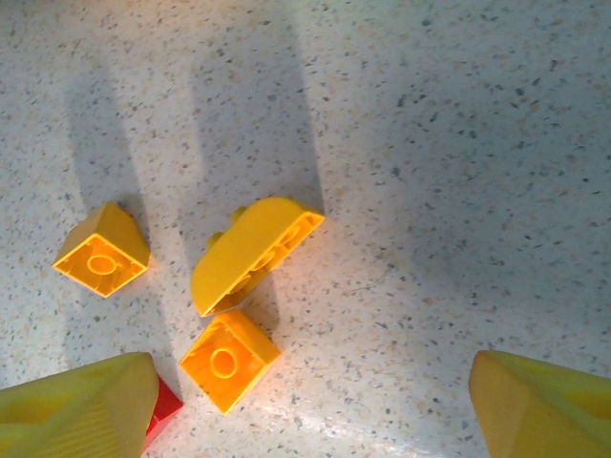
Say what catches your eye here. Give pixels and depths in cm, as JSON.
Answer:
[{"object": "counter", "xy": [458, 143], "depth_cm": 16.0}]

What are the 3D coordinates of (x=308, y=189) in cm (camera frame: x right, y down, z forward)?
(0.1, -2.1, 17.8)

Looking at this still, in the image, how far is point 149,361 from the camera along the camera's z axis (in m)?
0.09

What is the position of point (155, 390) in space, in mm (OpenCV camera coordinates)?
(-38, 40, 93)

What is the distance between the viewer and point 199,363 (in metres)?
0.17

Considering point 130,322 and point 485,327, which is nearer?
point 485,327

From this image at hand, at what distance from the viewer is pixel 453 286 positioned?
158mm

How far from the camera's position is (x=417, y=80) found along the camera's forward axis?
165mm

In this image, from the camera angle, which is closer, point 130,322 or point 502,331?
point 502,331

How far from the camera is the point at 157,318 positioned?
0.654ft

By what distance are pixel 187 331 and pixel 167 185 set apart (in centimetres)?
7.8

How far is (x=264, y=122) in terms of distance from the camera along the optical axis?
0.19 meters

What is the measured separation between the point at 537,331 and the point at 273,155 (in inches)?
5.45

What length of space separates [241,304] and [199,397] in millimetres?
54

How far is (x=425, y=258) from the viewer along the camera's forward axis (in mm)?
162

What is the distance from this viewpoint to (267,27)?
0.614ft

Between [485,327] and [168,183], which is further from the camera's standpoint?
[168,183]

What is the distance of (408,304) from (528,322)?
0.05m
